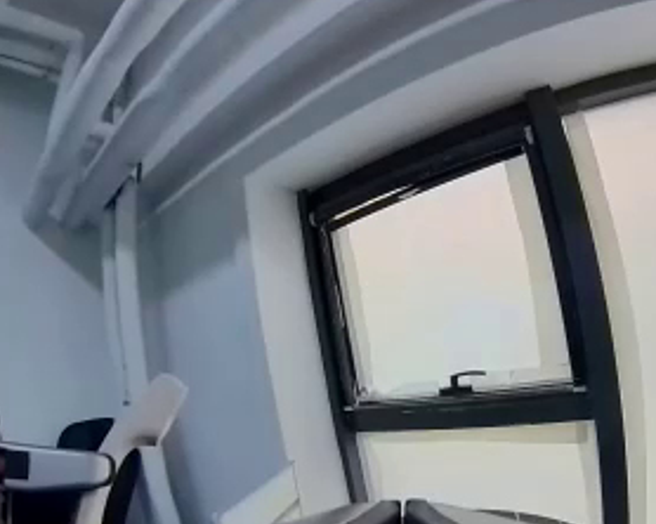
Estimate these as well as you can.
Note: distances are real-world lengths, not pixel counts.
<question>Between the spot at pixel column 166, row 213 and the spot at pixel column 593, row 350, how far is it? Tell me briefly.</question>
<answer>approx 1.80 m</answer>
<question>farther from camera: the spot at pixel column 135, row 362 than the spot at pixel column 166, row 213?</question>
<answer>no</answer>
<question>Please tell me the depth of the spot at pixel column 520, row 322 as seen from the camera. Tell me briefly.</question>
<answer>Depth: 0.96 m.</answer>
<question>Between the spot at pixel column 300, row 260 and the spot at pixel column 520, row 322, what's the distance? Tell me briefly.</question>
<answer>approx 0.81 m</answer>
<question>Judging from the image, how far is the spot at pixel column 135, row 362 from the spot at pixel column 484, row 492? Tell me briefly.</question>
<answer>Best guess: 1.45 m.</answer>
